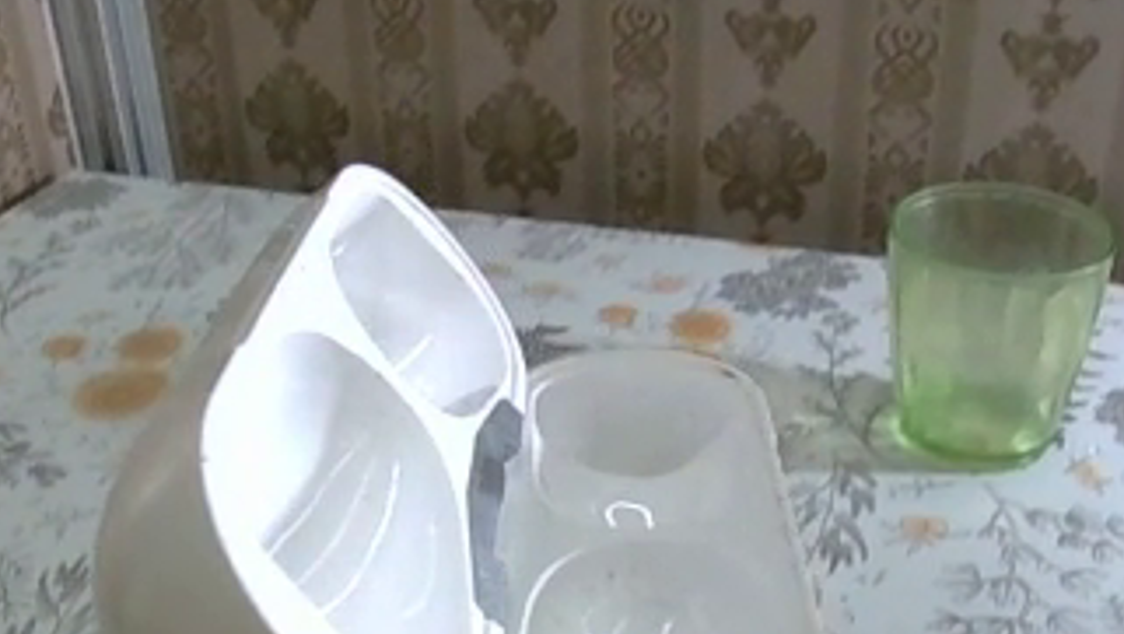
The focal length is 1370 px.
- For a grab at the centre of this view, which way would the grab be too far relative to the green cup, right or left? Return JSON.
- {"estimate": "left"}
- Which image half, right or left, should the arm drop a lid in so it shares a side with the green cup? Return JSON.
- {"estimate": "right"}
